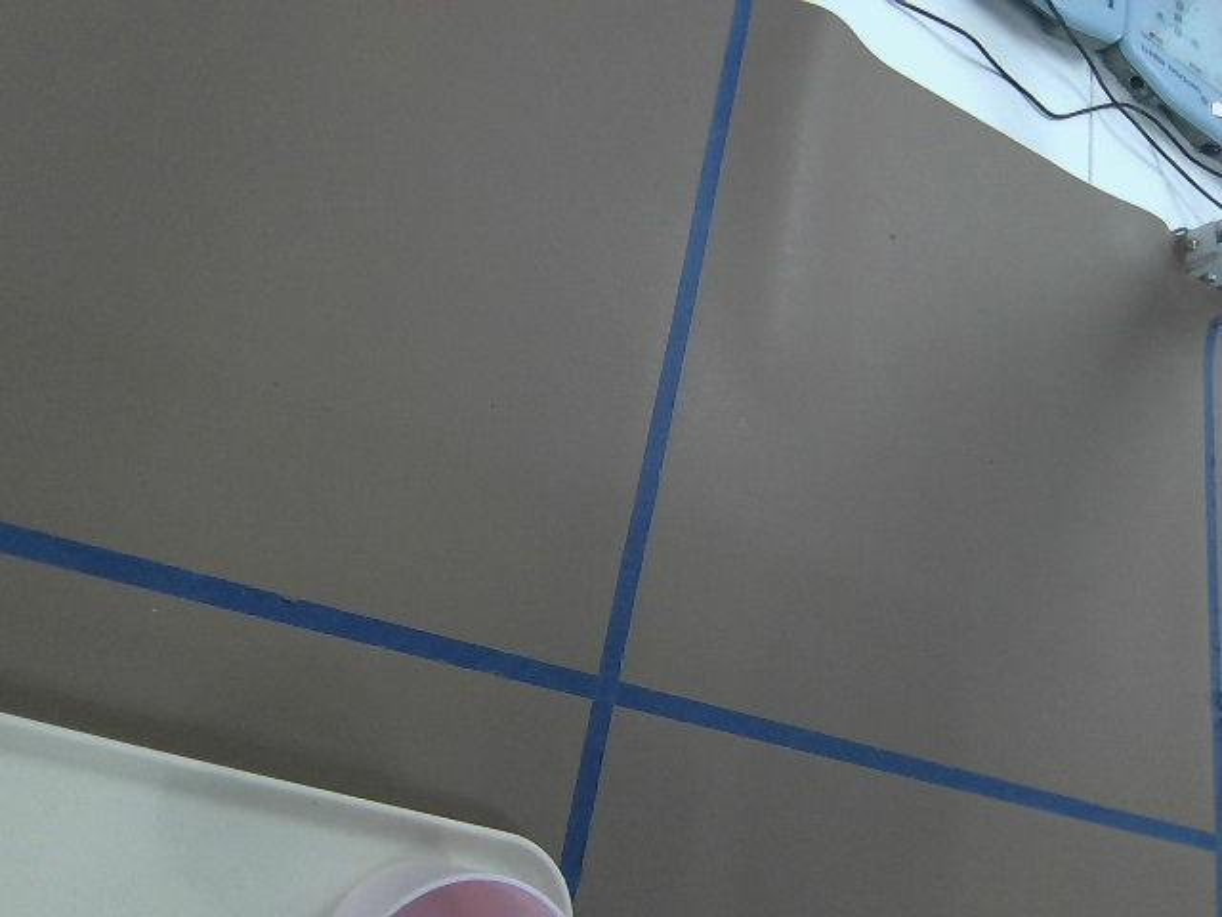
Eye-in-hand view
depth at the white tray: 28.7 cm
